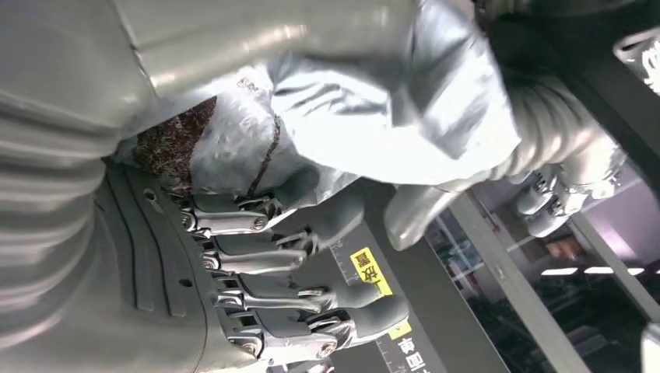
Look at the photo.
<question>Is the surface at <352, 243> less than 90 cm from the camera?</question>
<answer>yes</answer>
